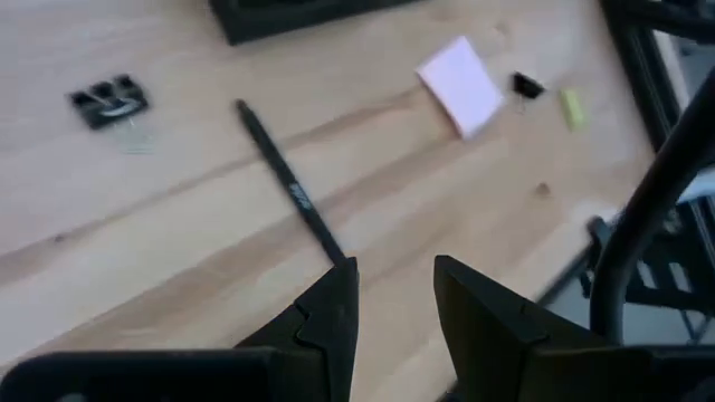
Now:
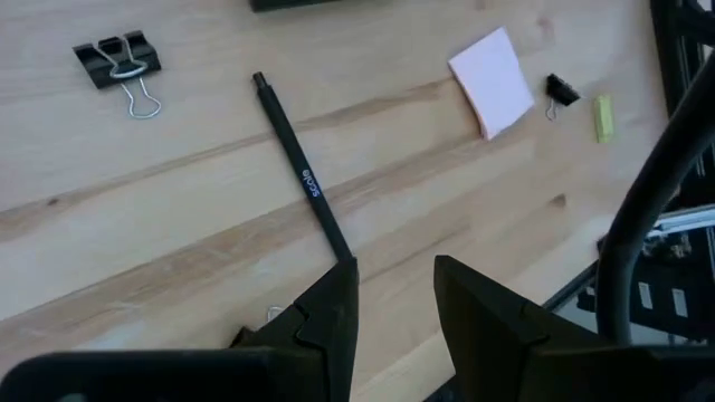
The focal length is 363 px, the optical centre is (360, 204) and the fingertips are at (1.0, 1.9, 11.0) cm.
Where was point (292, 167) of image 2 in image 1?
[281, 183]
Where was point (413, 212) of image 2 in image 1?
[404, 215]
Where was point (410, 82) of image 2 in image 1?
[383, 93]
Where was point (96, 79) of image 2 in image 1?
[90, 121]
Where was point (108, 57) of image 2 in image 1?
[100, 99]
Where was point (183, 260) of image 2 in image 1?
[187, 282]
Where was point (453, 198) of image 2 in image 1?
[440, 197]
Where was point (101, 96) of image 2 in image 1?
[95, 135]
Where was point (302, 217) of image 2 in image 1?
[296, 230]
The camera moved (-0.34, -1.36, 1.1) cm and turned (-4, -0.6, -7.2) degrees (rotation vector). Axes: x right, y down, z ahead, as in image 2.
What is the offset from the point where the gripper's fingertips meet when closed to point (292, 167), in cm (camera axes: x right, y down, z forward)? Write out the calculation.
Same point in image 1: (281, 183)
Lens distortion: small
With the camera's turn undone = (281, 183) rotated by (4, 0.6, 7.2) degrees = (289, 148)
Disparity in y = 148 − 167 = -19 px
Pixels from centre = 148 − 204 = -56 px
Depth = (focal length × move down − pixels from centre × move ahead) / disparity = (363 × (-1.36) − (-56) × 1.1) / (-19) = (-493.68 − (-61.6)) / (-19) = -432.08 / (-19) = 22.7 cm
Right of the camera = (x − centre x) × depth / focal length = (292 − 360) × 22.7 / 363 = -4.3 cm
Down from the camera = (y − centre y) × depth / focal length = (167 − 204) × 22.7 / 363 = -2.3 cm
From the fingertips = (right, down, depth) − fingertips = (-4.3, -2.3, 22.7) − (1.0, 1.9, 11.0) = (-5.3, -4.2, 11.7) cm
If I closed now, would that point be between the fingertips? no
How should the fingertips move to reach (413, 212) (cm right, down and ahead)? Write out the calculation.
Same point in image 1: (404, 215)
Lens distortion: small
With the camera's turn undone = (404, 215) rotated by (4, 0.6, 7.2) degrees = (408, 195)
Disparity in y = 195 − 212 = -17 px
Pixels from centre = 195 − 204 = -9 px
Depth = (focal length × move down − pixels from centre × move ahead) / disparity = (363 × (-1.36) − (-9) × 1.1) / (-17) = (-493.68 − (-9.9)) / (-17) = -483.78 / (-17) = 28.5 cm
Right of the camera = (x − centre x) × depth / focal length = (413 − 360) × 28.5 / 363 = 4.2 cm
Down from the camera = (y − centre y) × depth / focal length = (212 − 204) × 28.5 / 363 = 0.6 cm
From the fingertips = (right, down, depth) − fingertips = (4.2, 0.6, 28.5) − (1.0, 1.9, 11.0) = (3.2, -1.3, 17.5) cm
If I closed now, would that point be between the fingertips? no
